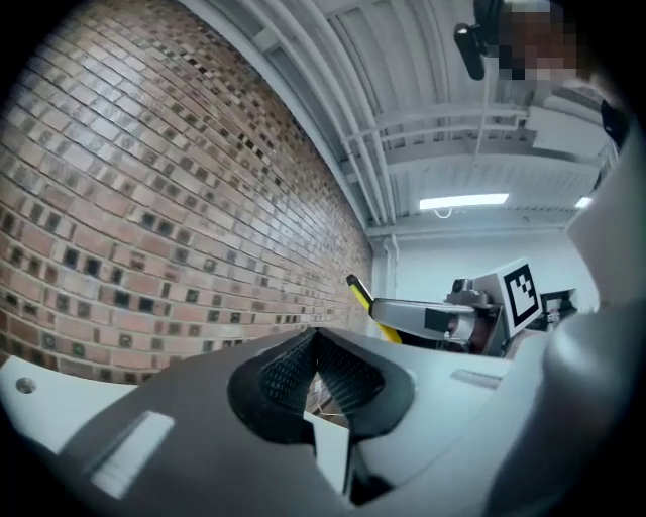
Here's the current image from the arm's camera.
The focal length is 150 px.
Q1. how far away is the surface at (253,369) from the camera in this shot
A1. 0.05 m or so.

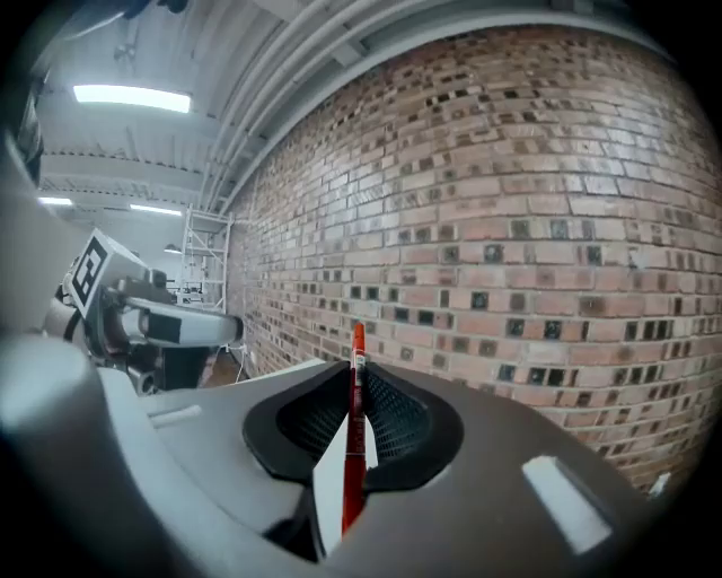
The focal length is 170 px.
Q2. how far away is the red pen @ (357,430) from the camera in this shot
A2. 0.09 m or so.

